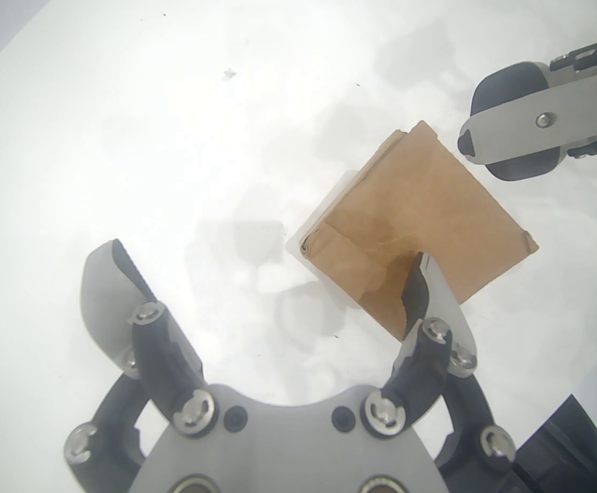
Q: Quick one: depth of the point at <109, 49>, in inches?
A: It's roughly 8.0 inches from the lens.
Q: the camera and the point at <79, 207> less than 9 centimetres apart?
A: no
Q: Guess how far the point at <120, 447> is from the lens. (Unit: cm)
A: Around 6.3 centimetres.
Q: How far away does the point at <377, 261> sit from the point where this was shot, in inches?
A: 4.9 inches.
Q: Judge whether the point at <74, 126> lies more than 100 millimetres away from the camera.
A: yes
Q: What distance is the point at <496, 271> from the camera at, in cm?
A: 12.2 centimetres, roughly.
